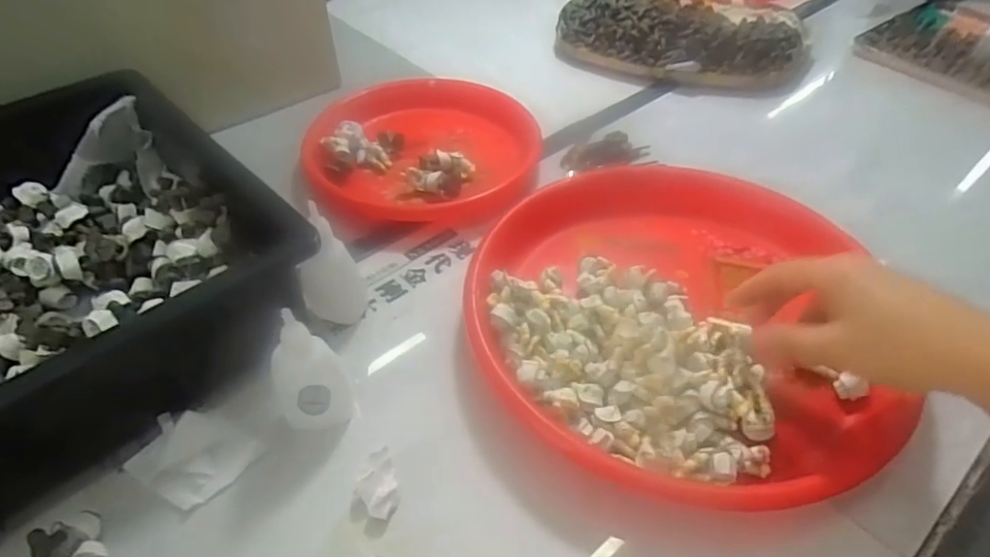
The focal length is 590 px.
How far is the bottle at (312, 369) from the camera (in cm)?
35.1
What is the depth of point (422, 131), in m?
0.547
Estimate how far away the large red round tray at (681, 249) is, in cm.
41.8
